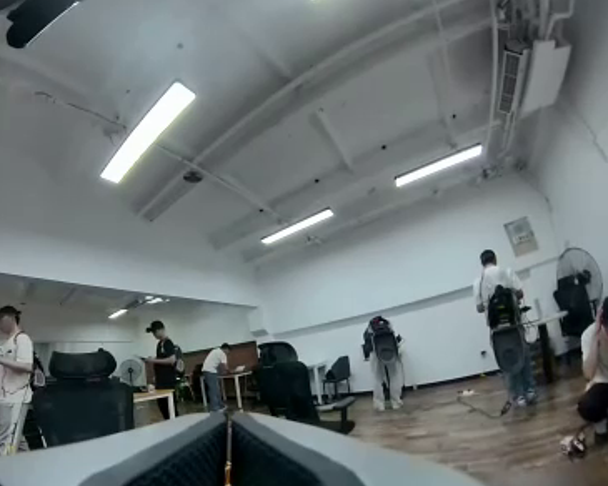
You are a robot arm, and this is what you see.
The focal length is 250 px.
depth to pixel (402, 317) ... 4.3 metres
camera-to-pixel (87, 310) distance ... 3.8 metres
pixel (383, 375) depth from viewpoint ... 3.4 metres
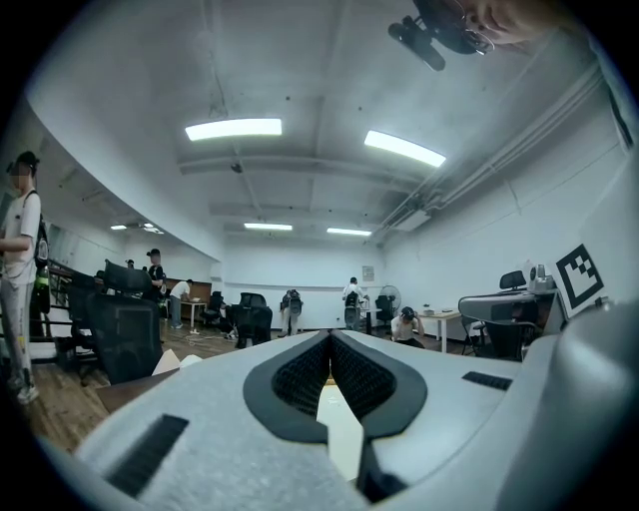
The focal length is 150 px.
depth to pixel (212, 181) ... 2.8 metres
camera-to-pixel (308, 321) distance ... 4.7 metres
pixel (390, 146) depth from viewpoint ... 1.5 metres
